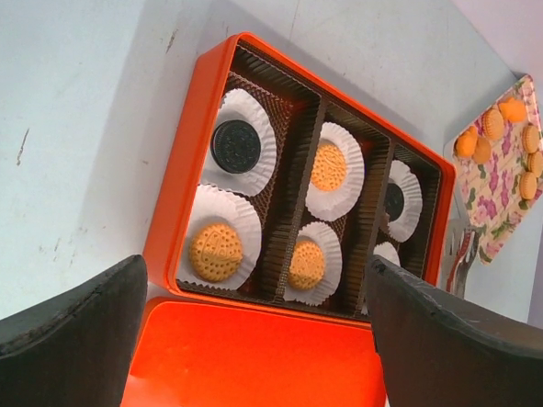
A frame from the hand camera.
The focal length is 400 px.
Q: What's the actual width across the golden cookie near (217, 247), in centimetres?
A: ~4.7 centimetres
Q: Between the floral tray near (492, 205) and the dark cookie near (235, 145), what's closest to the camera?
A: the dark cookie
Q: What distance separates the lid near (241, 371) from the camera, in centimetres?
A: ~36.4 centimetres
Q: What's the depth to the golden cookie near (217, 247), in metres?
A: ~0.329 metres
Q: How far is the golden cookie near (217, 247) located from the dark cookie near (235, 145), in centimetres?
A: ~8.8 centimetres
